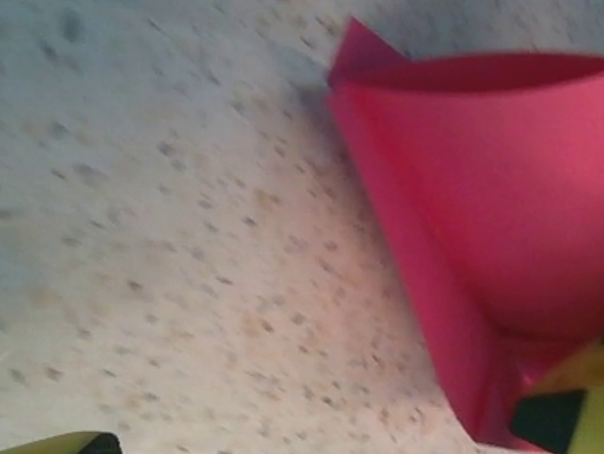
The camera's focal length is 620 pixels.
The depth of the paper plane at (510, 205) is 0.155 meters.
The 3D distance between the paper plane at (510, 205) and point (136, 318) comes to 0.094 meters.
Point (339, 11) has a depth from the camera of 0.156 meters.
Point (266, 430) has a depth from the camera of 0.161 meters.
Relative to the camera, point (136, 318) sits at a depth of 0.138 meters.
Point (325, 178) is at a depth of 0.160 meters.
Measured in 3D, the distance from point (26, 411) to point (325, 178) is 0.085 meters.
